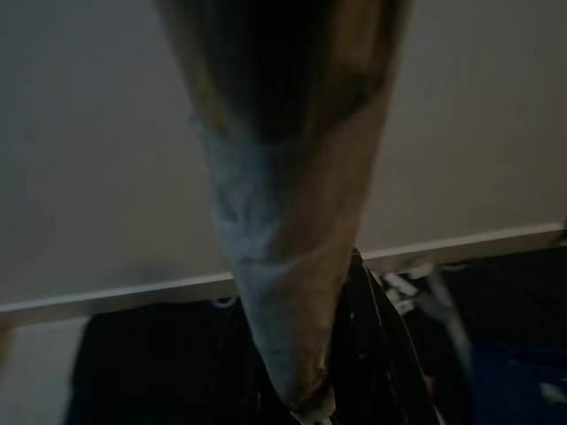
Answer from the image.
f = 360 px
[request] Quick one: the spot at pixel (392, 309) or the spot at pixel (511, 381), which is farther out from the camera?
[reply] The spot at pixel (511, 381).
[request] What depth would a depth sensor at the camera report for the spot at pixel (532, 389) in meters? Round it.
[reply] It's 0.77 m away.
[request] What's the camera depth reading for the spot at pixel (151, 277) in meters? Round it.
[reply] I'd say 0.80 m.
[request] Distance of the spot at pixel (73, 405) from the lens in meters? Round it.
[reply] It's roughly 0.77 m from the lens.
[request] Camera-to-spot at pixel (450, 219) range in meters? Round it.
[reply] Approximately 0.78 m.
